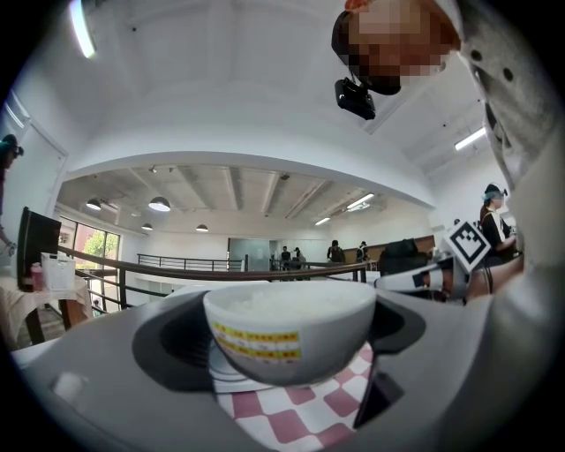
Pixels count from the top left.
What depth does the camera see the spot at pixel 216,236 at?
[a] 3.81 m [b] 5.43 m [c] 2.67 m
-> [b]
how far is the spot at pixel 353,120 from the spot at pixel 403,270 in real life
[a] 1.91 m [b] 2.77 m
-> [b]
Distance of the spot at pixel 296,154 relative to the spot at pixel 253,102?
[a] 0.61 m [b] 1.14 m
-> [b]
